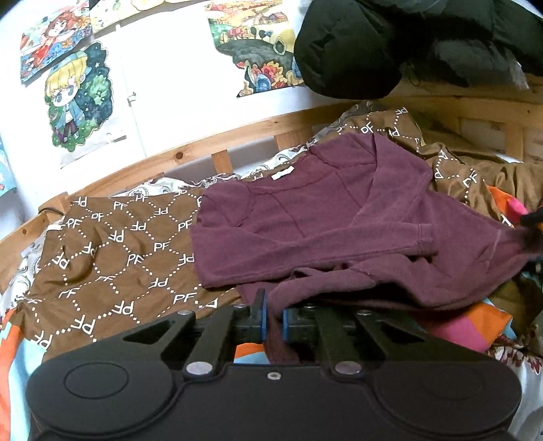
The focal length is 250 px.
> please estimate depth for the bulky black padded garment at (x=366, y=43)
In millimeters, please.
Depth: 377 millimeters.
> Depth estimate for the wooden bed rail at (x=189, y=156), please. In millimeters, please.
Depth: 620 millimeters.
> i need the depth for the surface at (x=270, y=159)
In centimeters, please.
About 65.4 centimeters.
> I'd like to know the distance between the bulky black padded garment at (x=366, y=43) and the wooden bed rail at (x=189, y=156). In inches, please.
Looks like 19.9 inches.
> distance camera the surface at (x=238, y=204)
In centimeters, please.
Roughly 46.9 centimeters from the viewpoint.
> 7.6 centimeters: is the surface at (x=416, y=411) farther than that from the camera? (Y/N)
N
